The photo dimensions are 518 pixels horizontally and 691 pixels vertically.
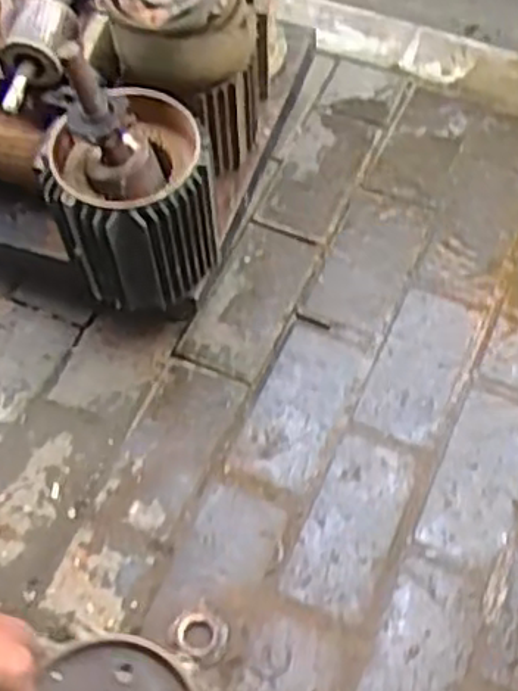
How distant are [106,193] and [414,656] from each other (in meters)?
0.628

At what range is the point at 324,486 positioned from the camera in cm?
113.1

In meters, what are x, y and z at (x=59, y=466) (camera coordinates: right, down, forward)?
(-0.257, 0.155, 1.159)

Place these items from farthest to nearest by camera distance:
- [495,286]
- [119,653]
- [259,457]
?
[495,286]
[259,457]
[119,653]

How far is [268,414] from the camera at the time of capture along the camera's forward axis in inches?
46.83

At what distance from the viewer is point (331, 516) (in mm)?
1111

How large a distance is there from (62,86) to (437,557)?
2.420 ft

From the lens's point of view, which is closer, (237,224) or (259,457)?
(259,457)

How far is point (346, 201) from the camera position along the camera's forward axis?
1.381 meters

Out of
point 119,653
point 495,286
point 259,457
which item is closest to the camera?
point 119,653

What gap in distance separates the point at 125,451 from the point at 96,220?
32.8 cm

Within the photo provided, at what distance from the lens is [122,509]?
112.5cm

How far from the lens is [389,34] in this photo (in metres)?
1.607

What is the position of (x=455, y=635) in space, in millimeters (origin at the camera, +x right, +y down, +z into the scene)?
(227, 334, 1031)

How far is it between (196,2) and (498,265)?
57.6cm

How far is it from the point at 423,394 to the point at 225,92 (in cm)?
47.1

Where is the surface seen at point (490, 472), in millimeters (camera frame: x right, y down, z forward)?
(296, 161, 1136)

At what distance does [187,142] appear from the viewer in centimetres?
105.5

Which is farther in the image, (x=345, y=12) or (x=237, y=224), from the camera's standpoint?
(x=345, y=12)

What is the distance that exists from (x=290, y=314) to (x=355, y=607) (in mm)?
419

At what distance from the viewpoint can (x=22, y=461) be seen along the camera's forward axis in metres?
1.164

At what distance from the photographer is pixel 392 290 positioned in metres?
1.282

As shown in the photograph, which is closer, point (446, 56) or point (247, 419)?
point (247, 419)
